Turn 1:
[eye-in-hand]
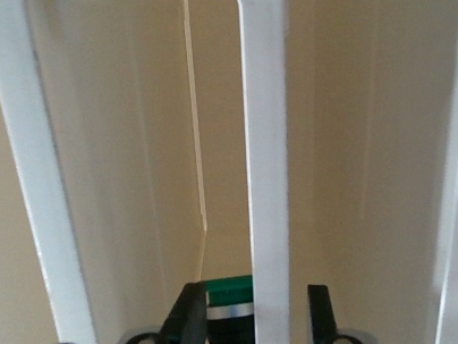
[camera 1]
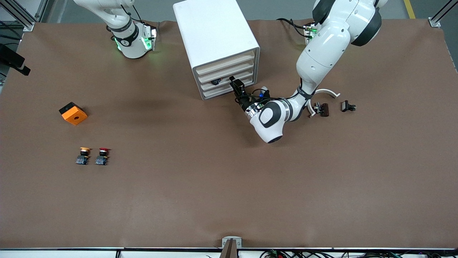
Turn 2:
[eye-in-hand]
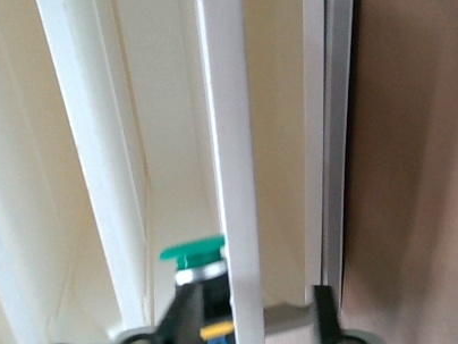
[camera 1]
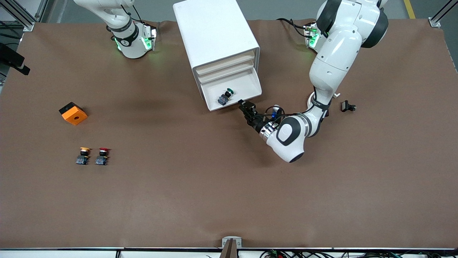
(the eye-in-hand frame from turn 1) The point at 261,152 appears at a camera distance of 13.4 cm.
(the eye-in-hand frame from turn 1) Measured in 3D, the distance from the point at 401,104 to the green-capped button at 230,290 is 11.6 cm.
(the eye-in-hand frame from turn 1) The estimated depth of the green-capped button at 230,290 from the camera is 19.9 cm.
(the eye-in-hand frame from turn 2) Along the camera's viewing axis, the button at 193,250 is 22.6 cm out.
